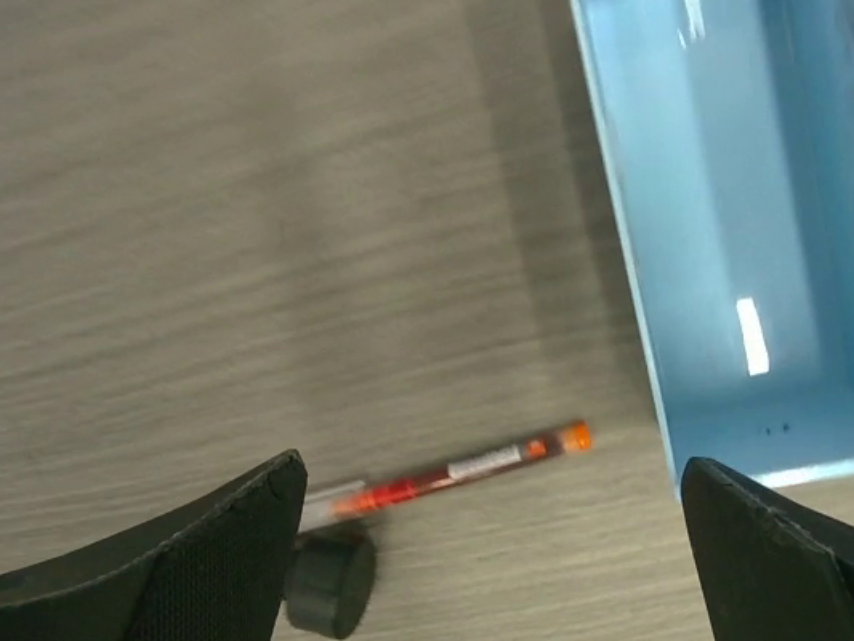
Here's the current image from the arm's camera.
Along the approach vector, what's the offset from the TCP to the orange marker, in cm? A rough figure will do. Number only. 5
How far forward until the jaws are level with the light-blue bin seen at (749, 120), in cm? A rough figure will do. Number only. 14
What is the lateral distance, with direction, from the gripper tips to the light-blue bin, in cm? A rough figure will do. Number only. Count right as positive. 9
